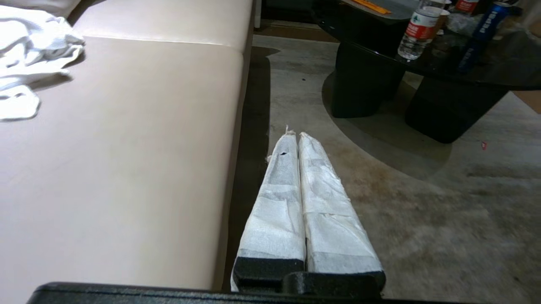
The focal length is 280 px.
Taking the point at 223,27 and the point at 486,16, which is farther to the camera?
the point at 486,16

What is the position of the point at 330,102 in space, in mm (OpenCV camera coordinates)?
(299, -266, 1349)

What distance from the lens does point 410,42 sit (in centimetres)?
74.0

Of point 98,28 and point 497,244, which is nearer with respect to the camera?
point 98,28

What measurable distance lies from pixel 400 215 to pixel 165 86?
0.809 meters

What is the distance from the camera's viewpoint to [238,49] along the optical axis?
2.485 feet

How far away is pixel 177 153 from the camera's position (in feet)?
1.388

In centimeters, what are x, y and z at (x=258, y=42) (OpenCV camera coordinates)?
(-7.4, -74.4, 178.0)

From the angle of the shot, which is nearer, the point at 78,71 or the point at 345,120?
the point at 78,71

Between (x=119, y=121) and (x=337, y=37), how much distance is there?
69.1 cm

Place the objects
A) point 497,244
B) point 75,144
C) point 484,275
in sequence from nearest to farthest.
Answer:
1. point 75,144
2. point 484,275
3. point 497,244

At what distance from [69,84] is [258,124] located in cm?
73.4

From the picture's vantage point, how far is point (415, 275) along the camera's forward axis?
762mm

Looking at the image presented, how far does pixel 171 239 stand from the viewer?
32.6cm

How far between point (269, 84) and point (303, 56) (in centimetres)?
43.2

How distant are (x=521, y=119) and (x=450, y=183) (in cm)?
79.0

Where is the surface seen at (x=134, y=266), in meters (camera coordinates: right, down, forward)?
(-0.148, 0.121, 0.298)

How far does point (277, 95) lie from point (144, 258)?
3.729ft

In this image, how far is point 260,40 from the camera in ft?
5.963

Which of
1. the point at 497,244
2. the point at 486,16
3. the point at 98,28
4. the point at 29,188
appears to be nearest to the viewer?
the point at 29,188

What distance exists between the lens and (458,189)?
1.010m

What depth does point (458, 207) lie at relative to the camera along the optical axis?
0.951 m

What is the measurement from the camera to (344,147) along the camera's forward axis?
1.116 m
